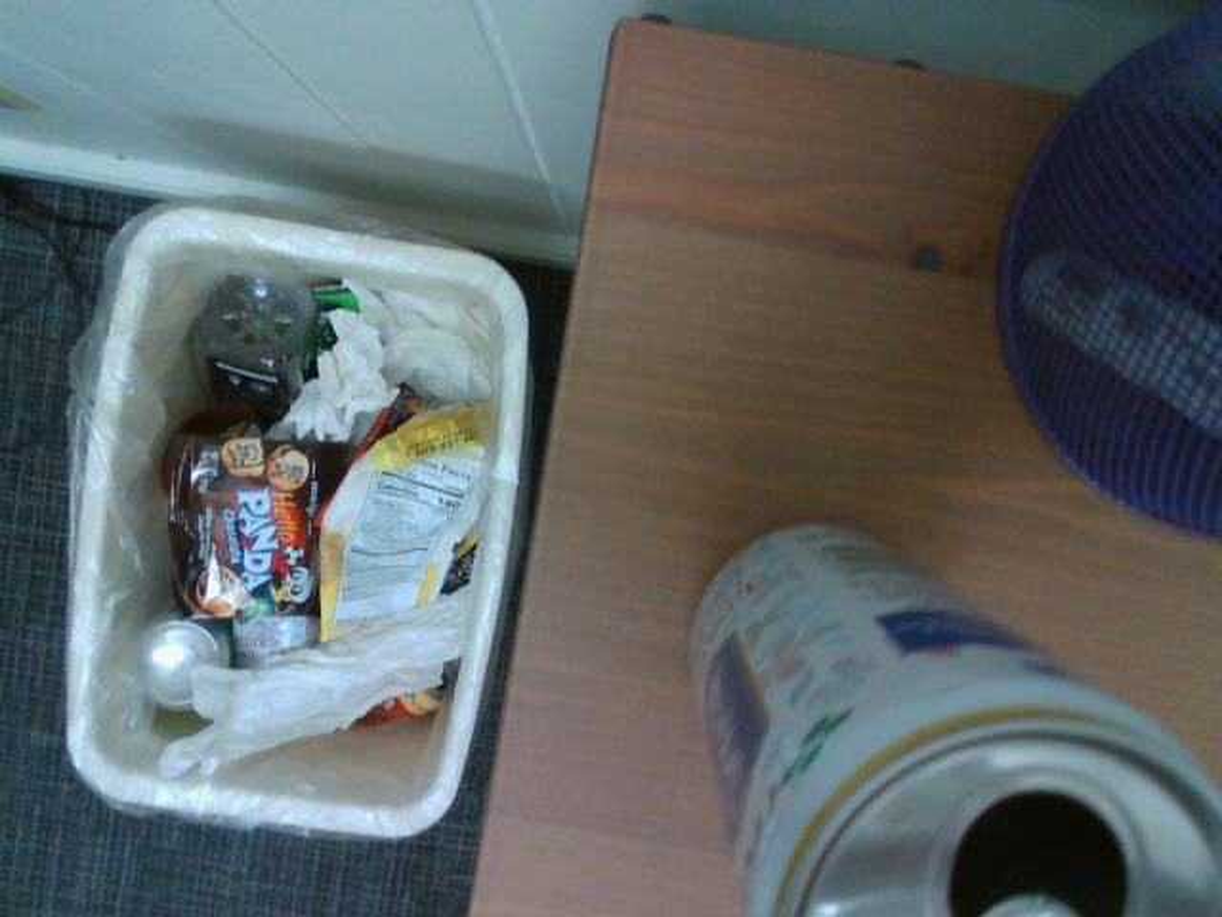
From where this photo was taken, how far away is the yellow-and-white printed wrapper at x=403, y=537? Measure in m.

0.667 m

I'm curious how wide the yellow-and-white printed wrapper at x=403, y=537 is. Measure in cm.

8.7 cm

